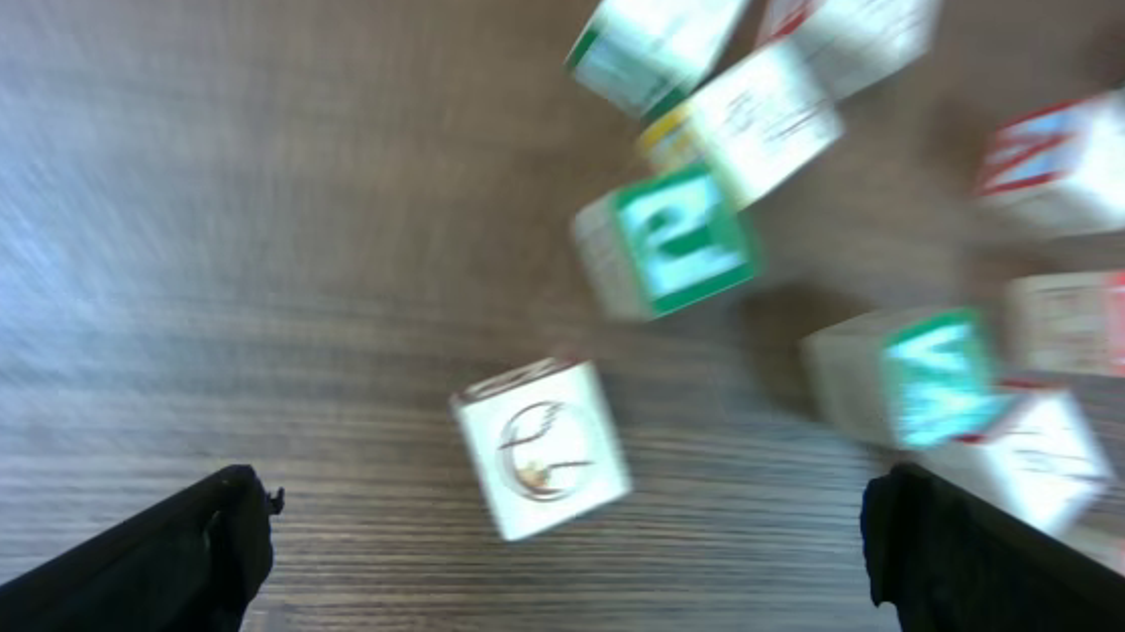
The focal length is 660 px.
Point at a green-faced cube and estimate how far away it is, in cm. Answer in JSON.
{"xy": [663, 237], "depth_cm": 14.7}
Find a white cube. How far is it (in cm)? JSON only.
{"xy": [532, 412], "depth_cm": 13.7}
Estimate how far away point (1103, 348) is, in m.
0.185
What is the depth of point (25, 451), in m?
0.138
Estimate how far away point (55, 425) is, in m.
0.140
